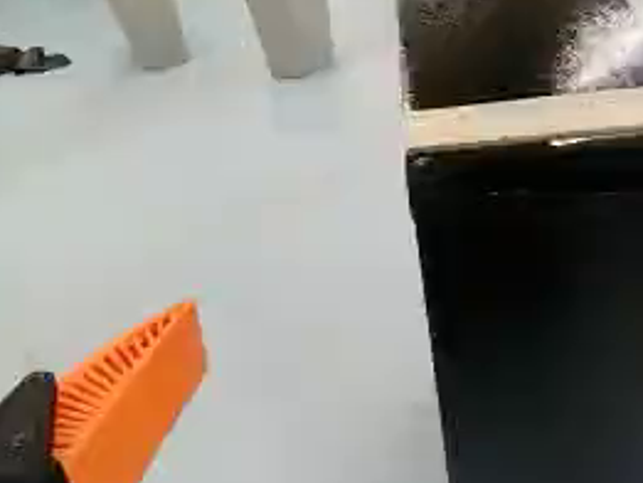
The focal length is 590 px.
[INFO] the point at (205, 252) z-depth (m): 1.61
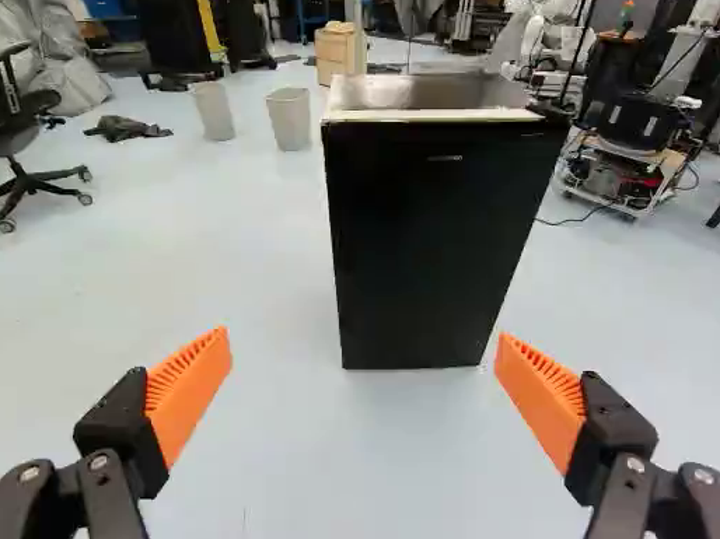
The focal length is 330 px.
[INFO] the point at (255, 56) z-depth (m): 4.68
